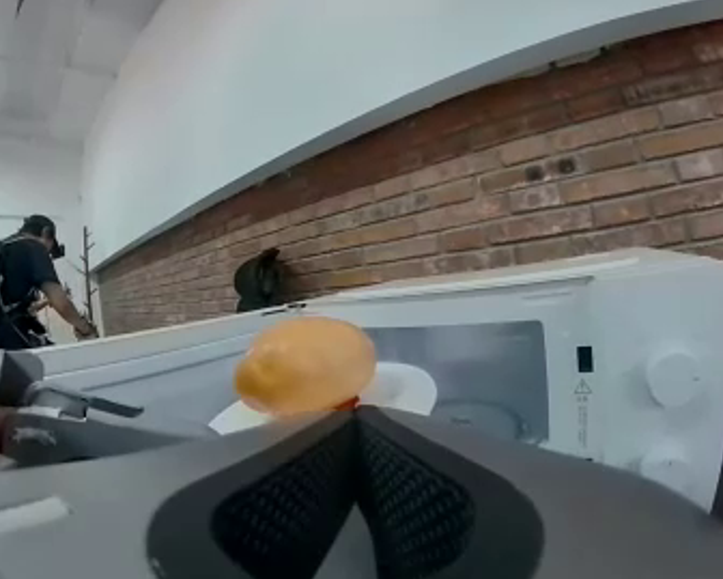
### How far is the brick wall at (644, 147) from me, looking through this camera?
Somewhere near 494 mm.

### How far is the white microwave at (620, 332) from me, looking through this camera?
Somewhere near 201 mm.

### How far is the round orange food at (304, 360) from me, looking through this camera?
Somewhere near 195 mm.

### How far is the spot at pixel (526, 171) from me, looking through this camera?
Somewhere near 651 mm.

### How far is the spot at pixel (115, 76) from me, looking through this camera?
Somewhere near 2257 mm.

### How far is the spot at pixel (500, 468) from me, looking through this camera?
Somewhere near 70 mm.

### the depth at the spot at pixel (319, 87)?
801 mm, roughly.

### I want to know how far the spot at pixel (343, 304) is from the camera.
I'd say 371 mm.

